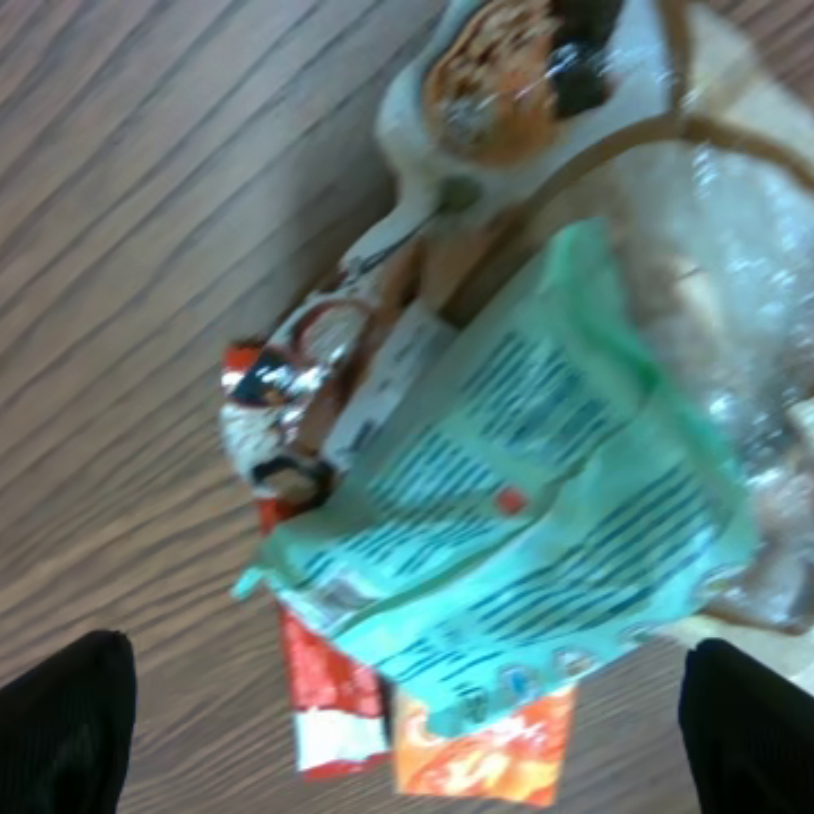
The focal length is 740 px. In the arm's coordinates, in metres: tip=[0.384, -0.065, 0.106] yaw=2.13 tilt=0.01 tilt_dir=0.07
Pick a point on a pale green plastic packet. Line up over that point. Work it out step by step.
Pale green plastic packet: at (534, 527)
Spot straight below the gripper: (417, 430)
Offset right in the picture ≈ 0.024 m
Offset up in the picture ≈ -0.015 m
Picture right, in the arm's axes = (cos(yaw), sin(yaw)) = (cos(2.13), sin(2.13)) = (-0.531, 0.848)
Picture up, in the arm's axes = (-sin(yaw), cos(yaw)) = (-0.848, -0.531)
Move = offset right × picture right + offset up × picture up = 0.024 × (-0.531, 0.848) + (-0.015) × (-0.848, -0.531) = (0.000, 0.028) m
Target = tip + move = (0.384, -0.065) + (0.000, 0.028) = (0.384, -0.037) m
Length of the move = √(0.000² + 0.028²) = 0.028 m
Lined up already (within 0.02 m)? 0.028 ≥ 0.02, so no
